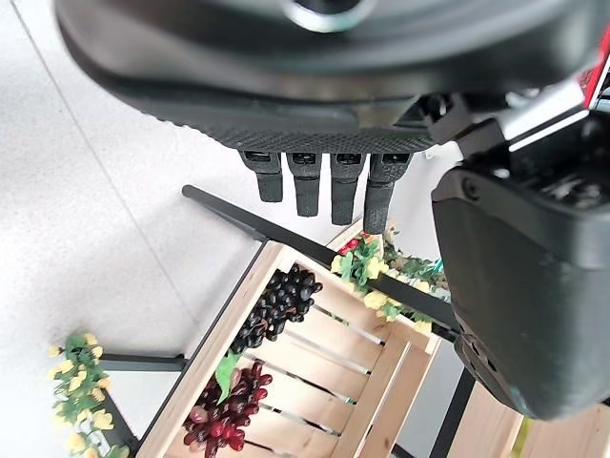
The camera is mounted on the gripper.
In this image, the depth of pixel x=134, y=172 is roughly 60.8 centimeters.
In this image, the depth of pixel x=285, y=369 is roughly 54.3 centimeters.
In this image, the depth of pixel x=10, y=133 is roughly 44.9 centimeters.
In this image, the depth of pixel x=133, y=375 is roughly 75.8 centimeters.
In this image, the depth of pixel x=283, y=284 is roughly 48.8 centimeters.
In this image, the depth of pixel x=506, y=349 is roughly 7.3 centimeters.
